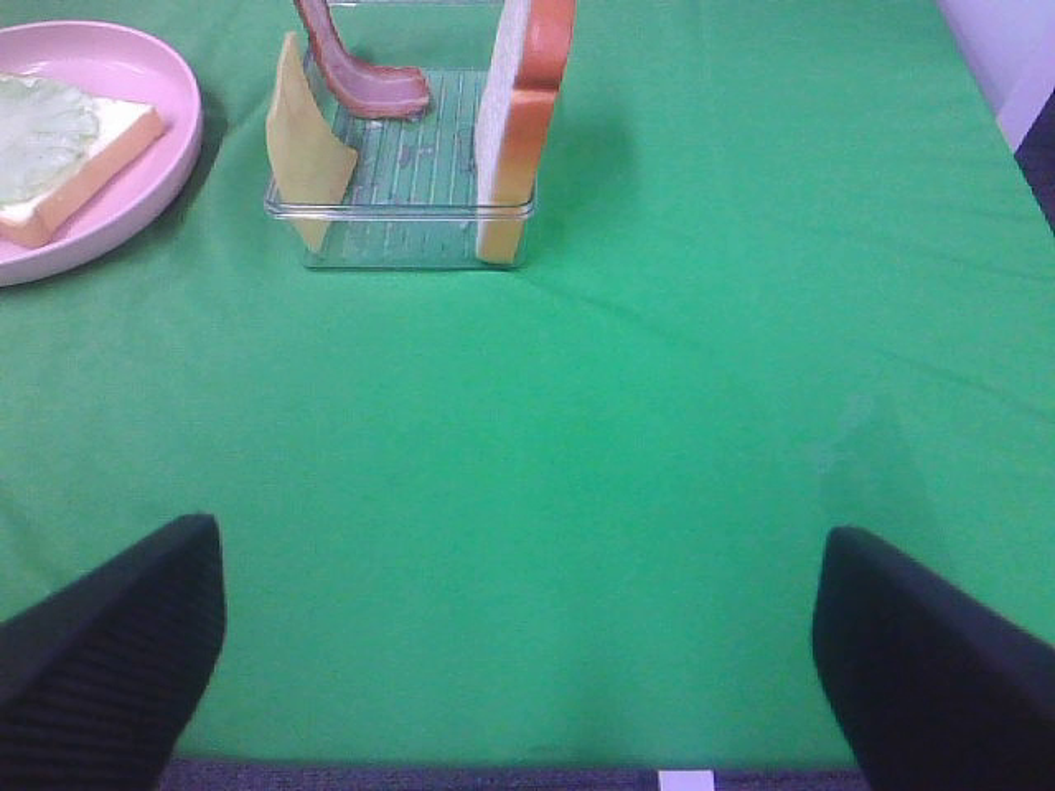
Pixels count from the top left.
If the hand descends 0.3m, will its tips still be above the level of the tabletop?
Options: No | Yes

No

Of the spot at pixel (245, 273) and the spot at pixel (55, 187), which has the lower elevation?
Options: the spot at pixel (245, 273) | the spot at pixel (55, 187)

the spot at pixel (245, 273)

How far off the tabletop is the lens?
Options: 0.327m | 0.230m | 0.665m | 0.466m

0.327m

